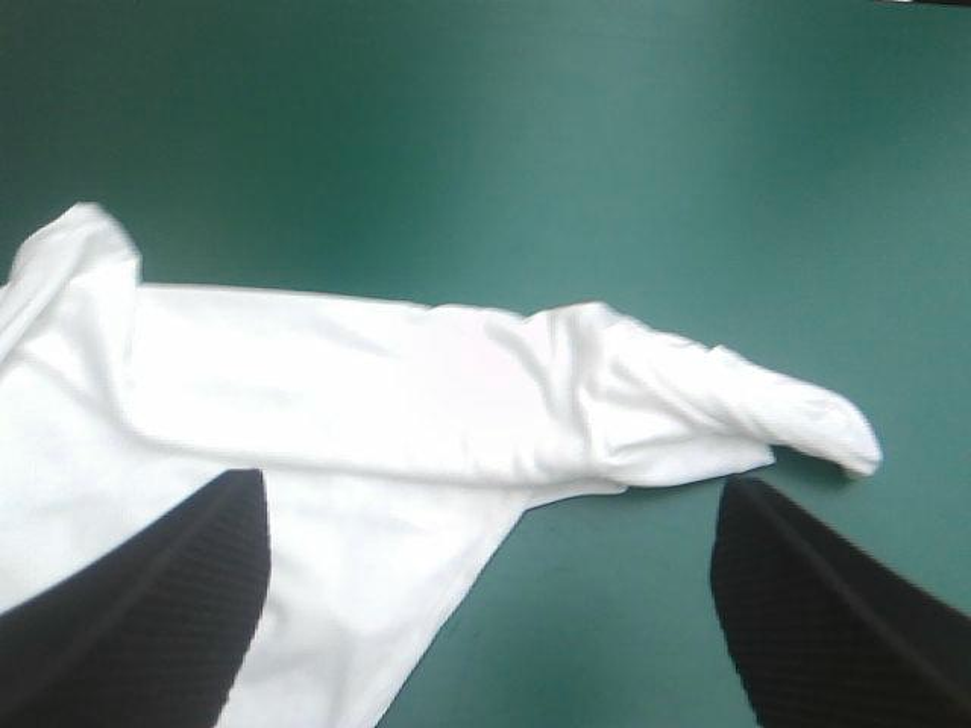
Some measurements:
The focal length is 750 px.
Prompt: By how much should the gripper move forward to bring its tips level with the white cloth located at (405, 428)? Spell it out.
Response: twenty-nine centimetres

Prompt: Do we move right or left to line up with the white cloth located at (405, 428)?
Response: left

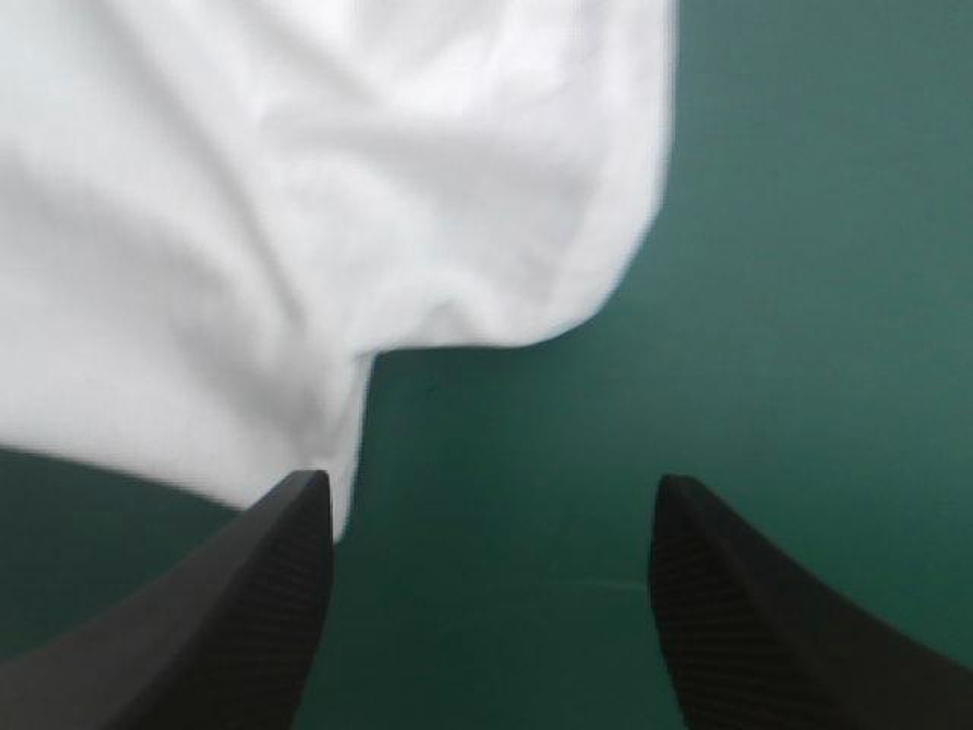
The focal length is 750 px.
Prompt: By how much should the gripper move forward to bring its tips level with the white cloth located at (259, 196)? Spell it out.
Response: nine centimetres

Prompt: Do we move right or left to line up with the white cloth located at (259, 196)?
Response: left

